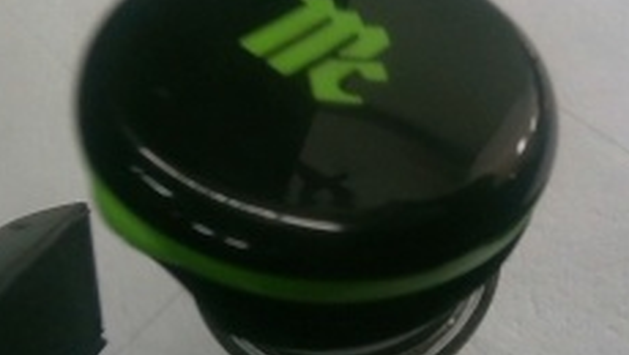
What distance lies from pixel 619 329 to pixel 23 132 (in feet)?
0.60

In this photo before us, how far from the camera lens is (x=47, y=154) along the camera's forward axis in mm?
186

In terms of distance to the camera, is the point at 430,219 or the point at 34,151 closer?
the point at 430,219

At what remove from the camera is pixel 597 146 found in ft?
0.55

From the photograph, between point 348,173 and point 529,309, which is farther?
point 529,309

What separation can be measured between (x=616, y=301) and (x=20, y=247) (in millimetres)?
135

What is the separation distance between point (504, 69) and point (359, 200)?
0.02 meters

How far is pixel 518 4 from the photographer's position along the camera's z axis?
0.19 metres

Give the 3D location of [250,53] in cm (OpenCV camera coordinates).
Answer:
(-0.5, -1.0, 4.8)

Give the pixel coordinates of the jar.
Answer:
[345,326]

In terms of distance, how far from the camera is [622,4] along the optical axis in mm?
189

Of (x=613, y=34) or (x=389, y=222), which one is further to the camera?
(x=613, y=34)

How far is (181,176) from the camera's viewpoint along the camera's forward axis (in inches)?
1.60

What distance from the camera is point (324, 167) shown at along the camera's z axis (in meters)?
0.04

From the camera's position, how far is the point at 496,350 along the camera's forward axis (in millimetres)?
144

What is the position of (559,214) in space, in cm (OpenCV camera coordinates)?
(6.6, 1.0, 15.9)

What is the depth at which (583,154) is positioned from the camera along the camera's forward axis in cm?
16.6
